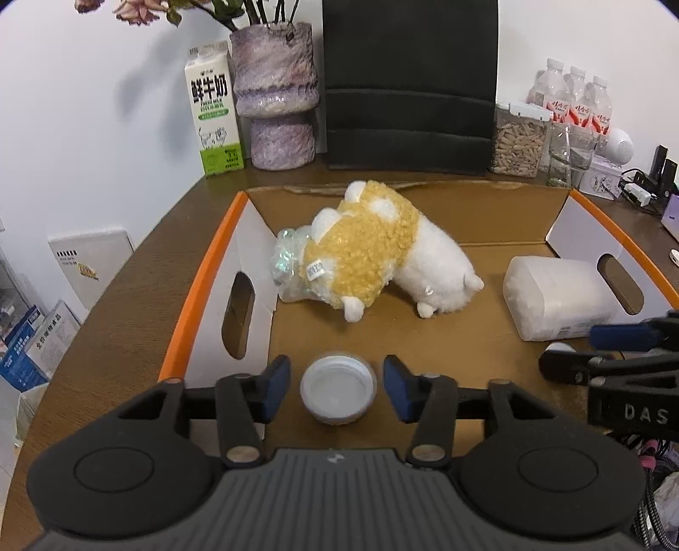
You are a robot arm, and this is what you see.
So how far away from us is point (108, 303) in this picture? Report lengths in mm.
267
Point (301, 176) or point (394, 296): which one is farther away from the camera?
point (301, 176)
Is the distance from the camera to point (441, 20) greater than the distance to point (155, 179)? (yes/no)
No.
